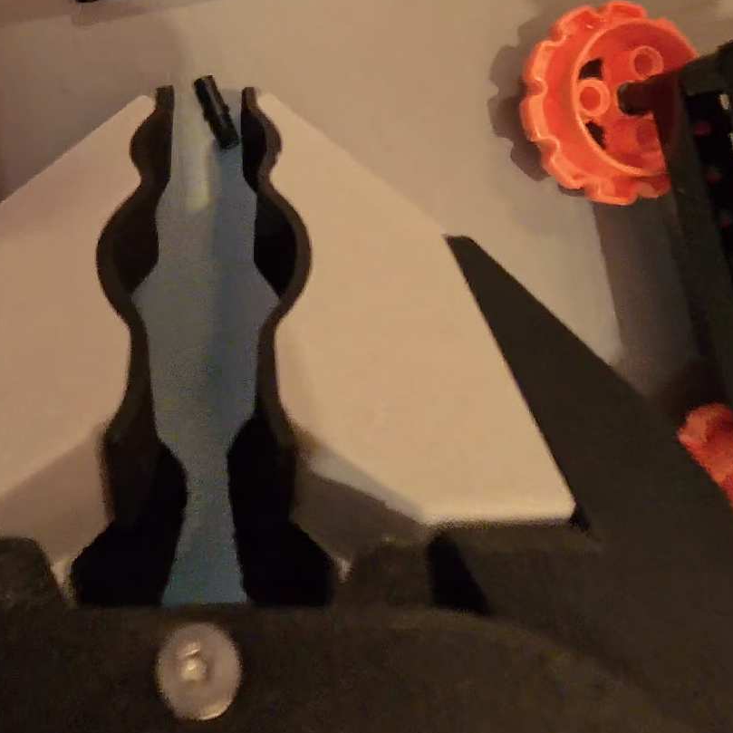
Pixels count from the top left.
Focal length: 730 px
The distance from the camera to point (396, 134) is 15.5 centimeters.
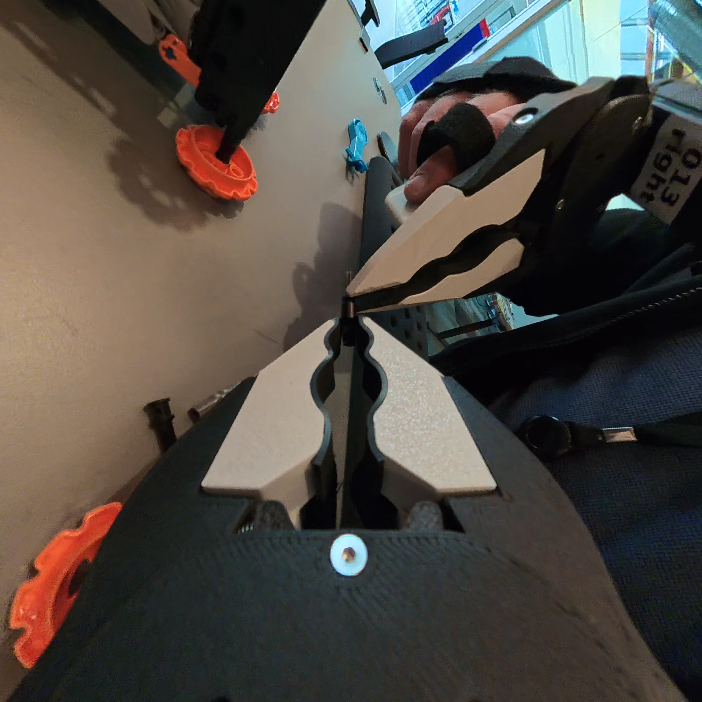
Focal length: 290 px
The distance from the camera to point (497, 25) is 351.1 centimeters.
